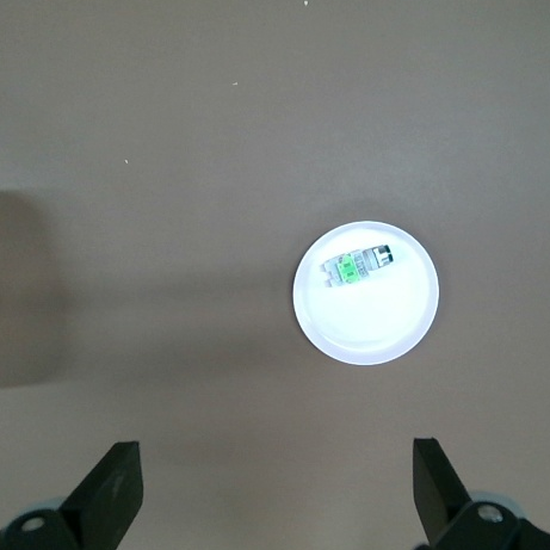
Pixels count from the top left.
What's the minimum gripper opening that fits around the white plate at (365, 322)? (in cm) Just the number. 18.4
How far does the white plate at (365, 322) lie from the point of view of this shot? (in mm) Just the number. 606
